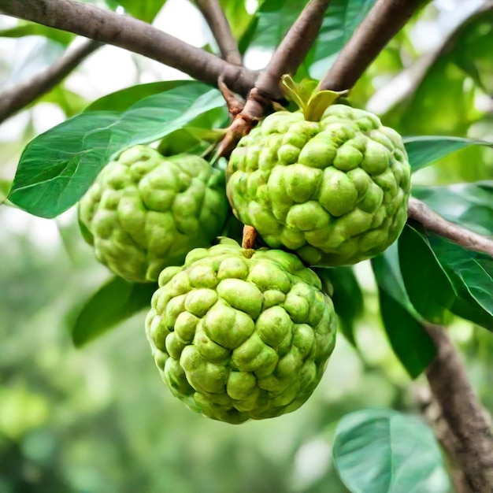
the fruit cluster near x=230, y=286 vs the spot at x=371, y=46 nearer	fruit cluster near x=230, y=286
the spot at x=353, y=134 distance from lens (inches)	16
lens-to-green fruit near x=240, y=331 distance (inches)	15
